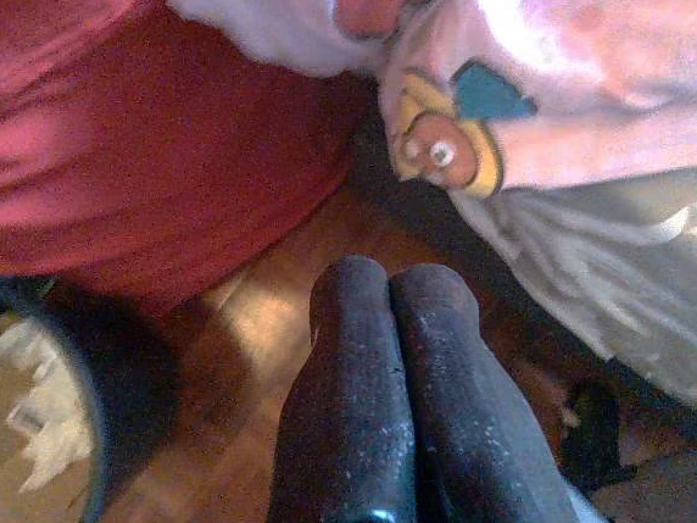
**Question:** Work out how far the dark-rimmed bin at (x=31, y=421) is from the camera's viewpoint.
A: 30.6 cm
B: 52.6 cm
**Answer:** B

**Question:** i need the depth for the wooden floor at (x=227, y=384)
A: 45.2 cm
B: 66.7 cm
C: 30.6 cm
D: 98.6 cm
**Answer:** B

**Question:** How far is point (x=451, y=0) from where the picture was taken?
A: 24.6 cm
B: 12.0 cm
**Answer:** A

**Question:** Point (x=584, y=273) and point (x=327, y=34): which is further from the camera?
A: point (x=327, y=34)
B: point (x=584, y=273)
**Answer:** B

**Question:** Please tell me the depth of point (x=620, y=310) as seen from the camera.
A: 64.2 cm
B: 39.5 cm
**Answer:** B

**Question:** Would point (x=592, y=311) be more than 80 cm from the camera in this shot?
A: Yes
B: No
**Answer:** B

